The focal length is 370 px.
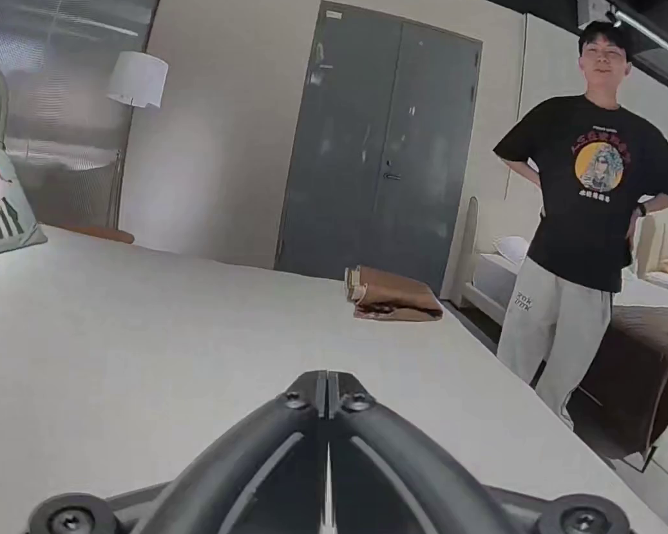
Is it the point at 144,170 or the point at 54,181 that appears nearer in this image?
the point at 54,181

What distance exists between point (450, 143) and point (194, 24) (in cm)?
236.8

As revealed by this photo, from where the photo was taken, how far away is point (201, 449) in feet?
1.425

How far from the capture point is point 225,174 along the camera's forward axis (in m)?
2.728

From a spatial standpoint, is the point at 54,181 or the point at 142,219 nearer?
the point at 54,181

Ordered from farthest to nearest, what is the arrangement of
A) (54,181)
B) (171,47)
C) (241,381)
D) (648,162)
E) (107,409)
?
1. (171,47)
2. (54,181)
3. (648,162)
4. (241,381)
5. (107,409)

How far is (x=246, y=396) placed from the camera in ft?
1.889

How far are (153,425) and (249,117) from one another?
2.620m

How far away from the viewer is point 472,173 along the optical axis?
292.0 centimetres

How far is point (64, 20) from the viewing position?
1.338m

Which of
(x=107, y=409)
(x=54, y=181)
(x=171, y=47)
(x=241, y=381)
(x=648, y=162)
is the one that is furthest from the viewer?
(x=171, y=47)

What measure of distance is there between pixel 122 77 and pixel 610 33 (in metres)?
2.422

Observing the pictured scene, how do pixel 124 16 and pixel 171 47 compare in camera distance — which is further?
pixel 171 47

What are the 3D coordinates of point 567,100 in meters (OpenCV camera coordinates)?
(0.800, -0.539, 0.985)

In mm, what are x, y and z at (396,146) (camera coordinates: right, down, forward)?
(507, -963, 2808)

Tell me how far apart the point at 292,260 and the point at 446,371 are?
2.291 m

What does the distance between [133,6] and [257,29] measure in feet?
3.371

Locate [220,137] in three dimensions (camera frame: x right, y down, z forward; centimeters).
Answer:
(-89.6, -99.5, 265.1)

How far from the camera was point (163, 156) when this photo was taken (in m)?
2.636

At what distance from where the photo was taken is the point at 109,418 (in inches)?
16.98

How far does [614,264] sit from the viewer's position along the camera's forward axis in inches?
37.37

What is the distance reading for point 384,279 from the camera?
119.8 centimetres

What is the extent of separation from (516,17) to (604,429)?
3.346 m
